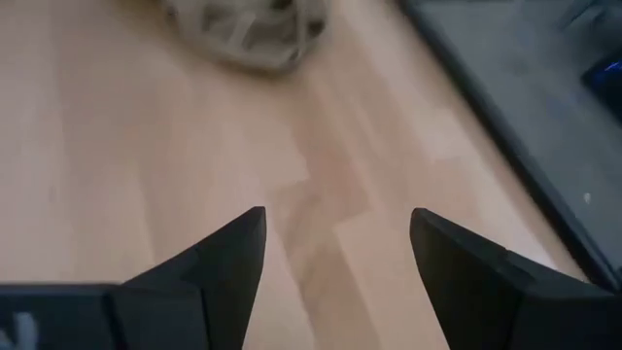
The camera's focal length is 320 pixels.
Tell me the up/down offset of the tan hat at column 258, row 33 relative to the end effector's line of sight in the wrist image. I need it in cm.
7.8 up
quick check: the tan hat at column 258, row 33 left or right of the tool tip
left
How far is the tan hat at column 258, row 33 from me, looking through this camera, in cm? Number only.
34.5
